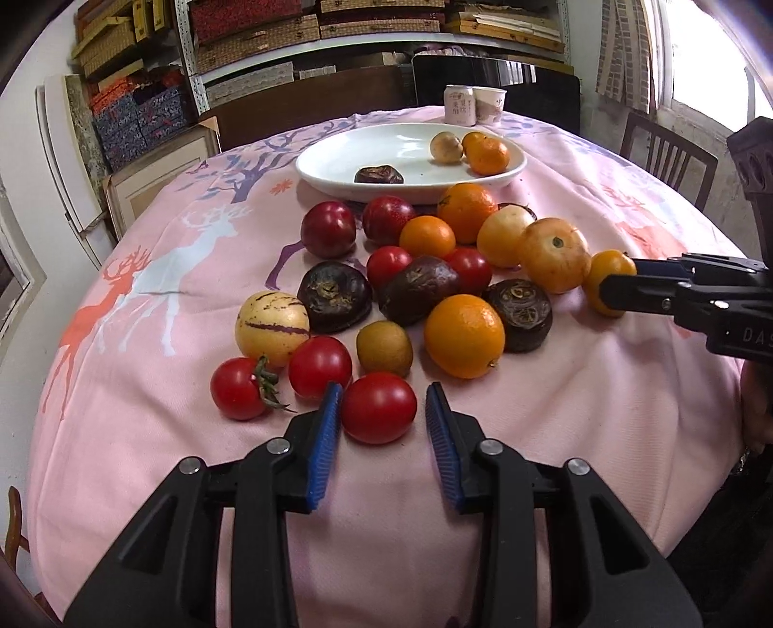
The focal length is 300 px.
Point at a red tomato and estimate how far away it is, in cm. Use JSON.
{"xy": [379, 408], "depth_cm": 10.6}
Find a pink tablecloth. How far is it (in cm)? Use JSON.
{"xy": [555, 435], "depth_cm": 10.3}
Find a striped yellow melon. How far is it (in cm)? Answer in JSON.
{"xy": [271, 329], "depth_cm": 13.0}
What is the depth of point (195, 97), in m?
0.82
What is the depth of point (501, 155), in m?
0.26
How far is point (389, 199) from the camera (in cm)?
19.7
